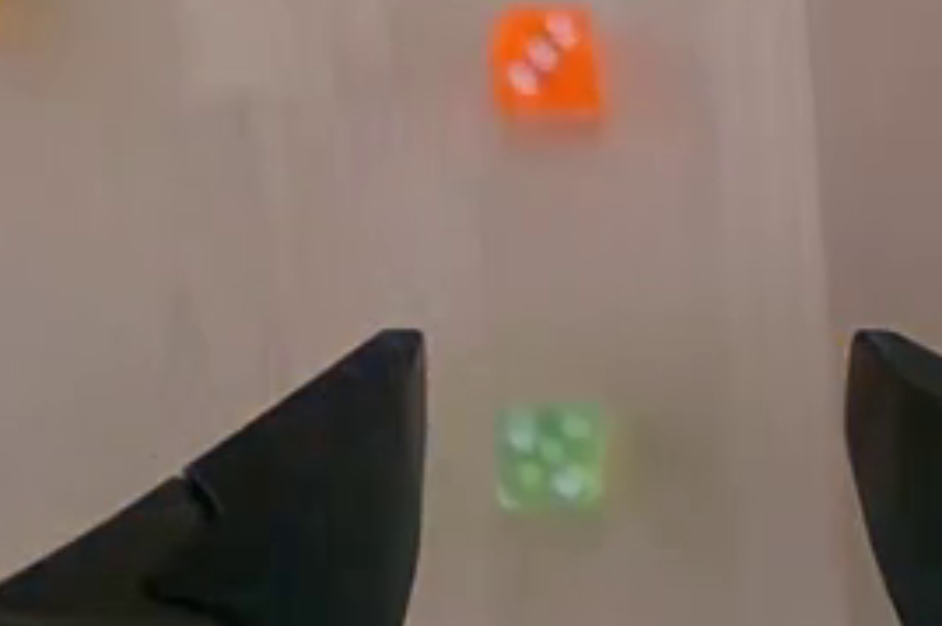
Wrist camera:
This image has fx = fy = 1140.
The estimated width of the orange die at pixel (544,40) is 0.6 in.
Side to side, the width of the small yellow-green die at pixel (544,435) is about 0.6 in.
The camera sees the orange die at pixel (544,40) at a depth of 6.2 in.
